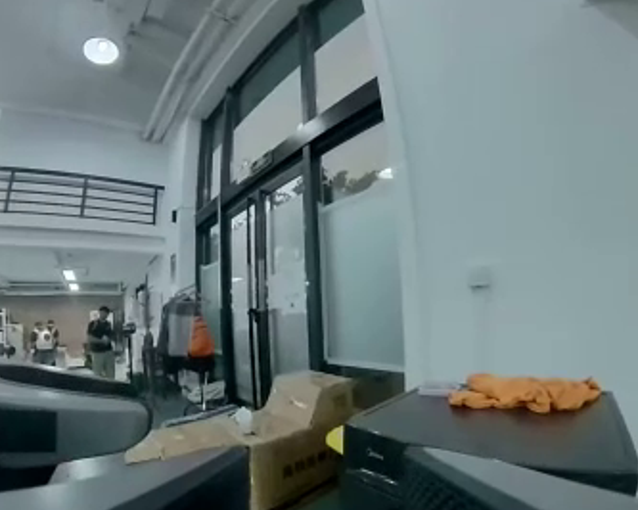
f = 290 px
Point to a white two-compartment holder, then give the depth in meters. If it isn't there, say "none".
none
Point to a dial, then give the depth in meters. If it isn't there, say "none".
none
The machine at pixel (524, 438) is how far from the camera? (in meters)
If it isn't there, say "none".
About 0.42 m
